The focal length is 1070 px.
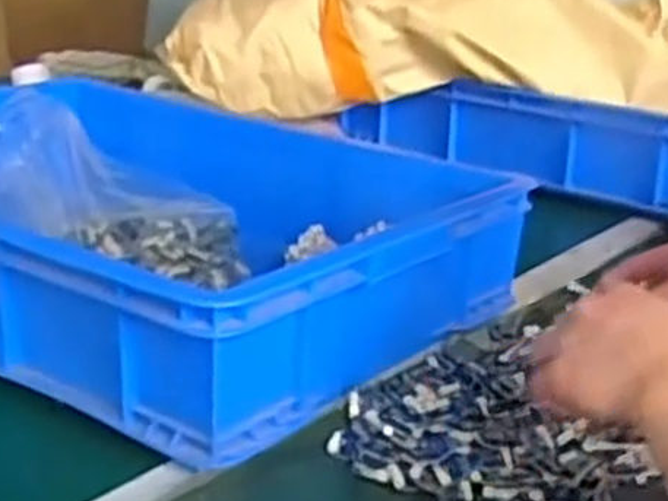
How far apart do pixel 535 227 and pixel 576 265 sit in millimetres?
305

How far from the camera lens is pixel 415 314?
2.750 ft

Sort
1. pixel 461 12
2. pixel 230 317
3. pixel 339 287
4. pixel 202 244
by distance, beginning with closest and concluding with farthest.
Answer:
pixel 230 317 → pixel 339 287 → pixel 202 244 → pixel 461 12

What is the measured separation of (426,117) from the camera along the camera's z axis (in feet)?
4.607

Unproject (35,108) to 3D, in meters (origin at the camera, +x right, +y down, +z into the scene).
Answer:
(-0.277, -0.132, 1.008)

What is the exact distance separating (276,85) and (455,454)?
749 mm

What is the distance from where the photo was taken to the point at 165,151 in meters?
1.172

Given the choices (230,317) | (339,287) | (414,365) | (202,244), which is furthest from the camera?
(202,244)

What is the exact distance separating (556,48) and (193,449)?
0.797m

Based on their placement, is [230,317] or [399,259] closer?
[230,317]

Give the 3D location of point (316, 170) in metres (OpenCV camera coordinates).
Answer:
(-0.017, -0.082, 1.094)

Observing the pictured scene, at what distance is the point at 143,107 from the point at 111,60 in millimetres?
588

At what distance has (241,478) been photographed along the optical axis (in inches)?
25.73

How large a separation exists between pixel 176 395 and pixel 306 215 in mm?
460

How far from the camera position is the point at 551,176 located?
4.322ft

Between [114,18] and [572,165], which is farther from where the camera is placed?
[114,18]

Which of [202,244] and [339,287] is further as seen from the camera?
[202,244]

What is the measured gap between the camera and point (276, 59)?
1.314 meters

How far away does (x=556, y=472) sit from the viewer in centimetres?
68.8

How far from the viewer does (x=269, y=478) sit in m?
0.660

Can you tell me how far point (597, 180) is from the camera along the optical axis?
1278mm

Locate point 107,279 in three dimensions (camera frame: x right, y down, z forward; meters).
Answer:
(-0.140, 0.018, 0.666)

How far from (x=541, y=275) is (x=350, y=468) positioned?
1.435 feet
